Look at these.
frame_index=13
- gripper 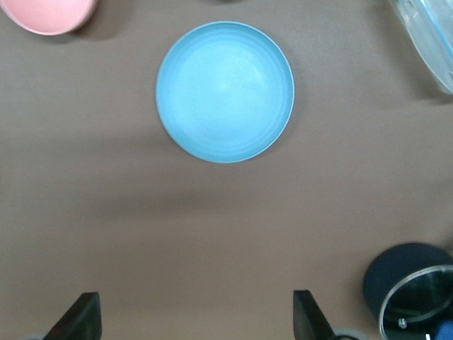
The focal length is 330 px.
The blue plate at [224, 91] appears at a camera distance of 48.9 centimeters.
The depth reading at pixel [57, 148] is 52.4 centimeters.
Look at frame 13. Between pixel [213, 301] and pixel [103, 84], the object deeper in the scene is pixel [213, 301].
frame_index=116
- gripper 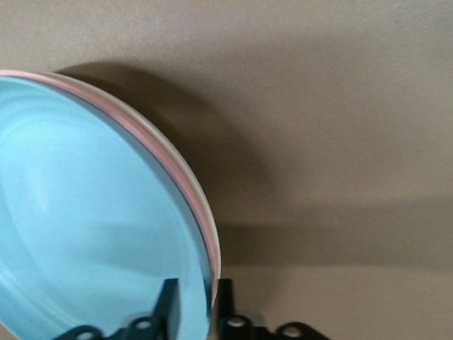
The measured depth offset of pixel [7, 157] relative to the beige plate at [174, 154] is 3.8 centimeters.
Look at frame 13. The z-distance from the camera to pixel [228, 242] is 54.9 centimeters.
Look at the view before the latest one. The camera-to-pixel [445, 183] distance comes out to 50.9 centimeters.
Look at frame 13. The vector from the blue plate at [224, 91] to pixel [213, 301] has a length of 36.1 centimeters.
